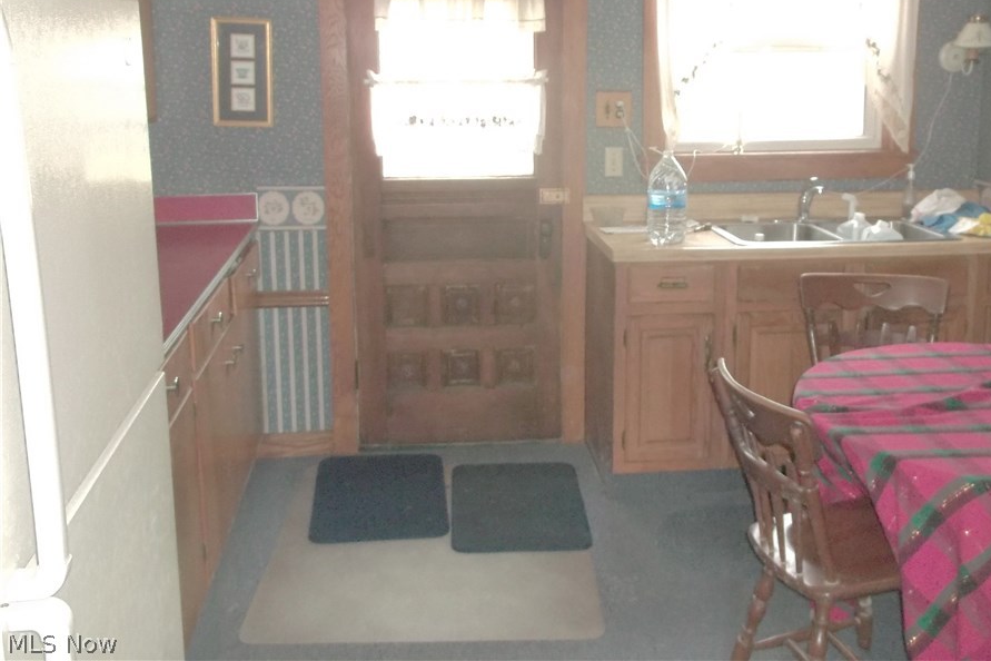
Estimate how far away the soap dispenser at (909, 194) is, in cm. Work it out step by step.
Opposite edges: (912, 162), (907, 219)
Physical size ~ 22.4 cm
Size in the image = sqrt((912 - 907)**2 + (219 - 162)**2) = 57 px
Focal length ~ 1080 px
Distance = focal length * physical size / size in the image = 1080 * 22.4 / 57 = 424.4 cm
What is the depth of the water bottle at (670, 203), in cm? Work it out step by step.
Opposite edges: (667, 150), (667, 245)
Physical size ~ 33.6 cm
Size in the image = 245 - 150 = 95 px
Distance = focal length * physical size / size in the image = 1080 * 33.6 / 95 = 382.0 cm
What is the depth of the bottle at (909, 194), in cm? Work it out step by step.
Opposite edges: (912, 162), (907, 218)
Physical size ~ 22.4 cm
Size in the image = sqrt((912 - 907)**2 + (218 - 162)**2) = 56 px
Distance = focal length * physical size / size in the image = 1080 * 22.4 / 56 = 432.0 cm
